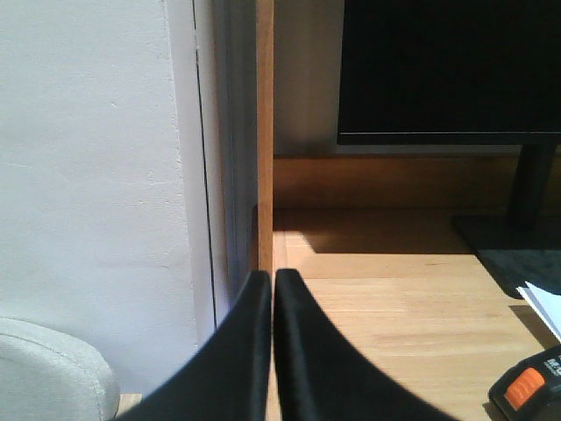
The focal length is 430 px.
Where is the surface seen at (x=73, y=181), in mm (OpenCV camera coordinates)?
(-178, -10, 394)

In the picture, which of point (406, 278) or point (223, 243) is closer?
point (406, 278)

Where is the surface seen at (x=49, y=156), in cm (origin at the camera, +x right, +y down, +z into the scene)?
(-19.4, -3.2, 38.5)

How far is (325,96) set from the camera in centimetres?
62.7

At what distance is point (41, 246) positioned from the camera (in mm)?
422

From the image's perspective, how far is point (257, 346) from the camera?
0.081m

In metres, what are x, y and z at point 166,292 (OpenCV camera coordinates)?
(-0.105, 0.101, 0.443)

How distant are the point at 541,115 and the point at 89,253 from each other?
0.469 meters

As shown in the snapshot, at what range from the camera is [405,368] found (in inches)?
13.93

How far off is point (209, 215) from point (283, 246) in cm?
10.4

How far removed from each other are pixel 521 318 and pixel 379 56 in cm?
28.4

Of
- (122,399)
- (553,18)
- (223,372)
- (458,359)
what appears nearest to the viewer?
(223,372)

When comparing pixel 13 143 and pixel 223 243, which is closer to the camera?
pixel 13 143

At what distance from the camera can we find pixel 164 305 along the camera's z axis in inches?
17.67

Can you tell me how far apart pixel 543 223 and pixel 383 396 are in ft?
2.072

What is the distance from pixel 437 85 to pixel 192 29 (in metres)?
0.246

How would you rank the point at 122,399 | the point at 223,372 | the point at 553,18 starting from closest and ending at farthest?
the point at 223,372 < the point at 553,18 < the point at 122,399

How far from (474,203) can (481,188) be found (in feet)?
0.078

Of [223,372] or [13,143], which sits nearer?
[223,372]

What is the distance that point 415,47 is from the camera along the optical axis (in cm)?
42.1

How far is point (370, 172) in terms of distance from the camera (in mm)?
633

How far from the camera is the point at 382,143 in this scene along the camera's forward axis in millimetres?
452

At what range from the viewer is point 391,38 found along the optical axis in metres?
0.419
